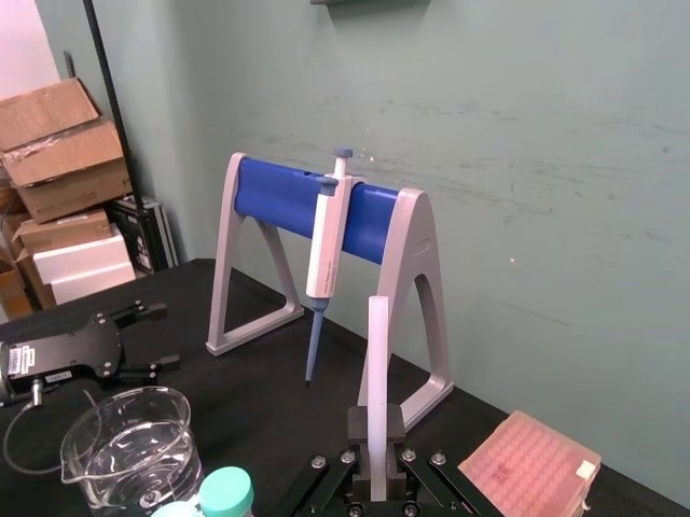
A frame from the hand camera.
The real-world distance between the spot at <307, 109> and the spot at <320, 379> is approximately 64 cm.
The 3D distance between the spot at <304, 414> and the spot at <533, 167> comes to 49 cm.
The camera sees the spot at <304, 414> at a depth of 50 cm.
The nearer to the camera, of the spot at <510, 142> and the spot at <307, 109>, is the spot at <510, 142>.
Looking through the camera, the spot at <320, 379> is about 55 cm away.
The spot at <533, 167> is at a depth of 65 cm.
The scene depth at the spot at <536, 211> is 67 cm.
